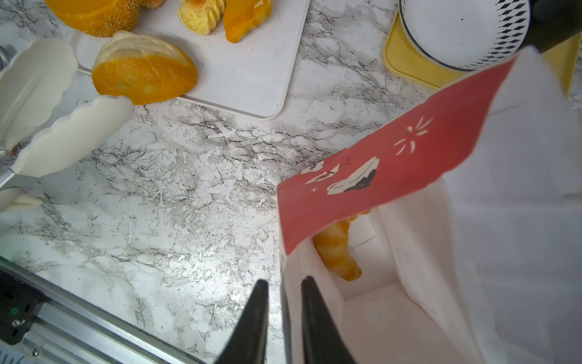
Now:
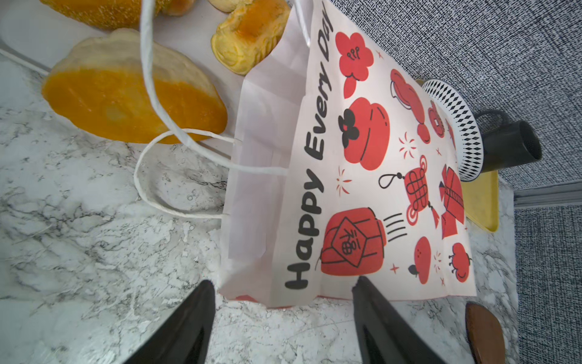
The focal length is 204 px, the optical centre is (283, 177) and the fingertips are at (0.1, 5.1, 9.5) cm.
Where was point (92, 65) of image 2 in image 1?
[102, 61]
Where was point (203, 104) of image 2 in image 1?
[169, 66]
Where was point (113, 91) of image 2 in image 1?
[115, 73]
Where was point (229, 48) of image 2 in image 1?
[187, 17]
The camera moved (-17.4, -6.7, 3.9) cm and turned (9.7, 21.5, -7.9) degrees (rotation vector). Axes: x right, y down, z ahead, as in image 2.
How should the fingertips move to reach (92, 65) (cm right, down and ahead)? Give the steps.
In image 1: (102, 61)
Lens distortion: small
With the camera's turn undone = (102, 61) rotated by (-9.7, -21.5, 7.9) degrees = (-42, 16)
Shift in x = -42 - 92 = -134 px
Pixels from centre = -42 - 283 = -325 px
Depth = (focal length × move right - pixels from centre × move ahead) / shift = (204 × (-17.4) - (-325) × 3.9) / (-134) = (-3549.6 - (-1267.5)) / (-134) = -2282.1 / (-134) = 17.0 cm
Right of the camera ≈ -16.0 cm
Down from the camera ≈ -8.7 cm
From the fingertips = (right, down, depth) - fingertips = (-16.0, -8.7, 17.0) - (0.1, 5.1, 9.5) = (-16.1, -13.8, 7.5) cm
Between the fingers? no
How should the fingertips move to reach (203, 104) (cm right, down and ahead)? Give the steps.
In image 1: (169, 66)
Lens distortion: small
With the camera's turn undone = (169, 66) rotated by (-9.7, -21.5, 7.9) degrees = (76, 57)
Shift in x = 76 - 203 = -127 px
Pixels from centre = 76 - 283 = -207 px
Depth = (focal length × move right - pixels from centre × move ahead) / shift = (204 × (-17.4) - (-207) × 3.9) / (-127) = (-3549.6 - (-807.3)) / (-127) = -2742.3 / (-127) = 21.6 cm
Right of the camera ≈ -8.4 cm
Down from the camera ≈ -7.1 cm
From the fingertips = (right, down, depth) - fingertips = (-8.4, -7.1, 21.6) - (0.1, 5.1, 9.5) = (-8.5, -12.2, 12.1) cm
Between the fingers? no
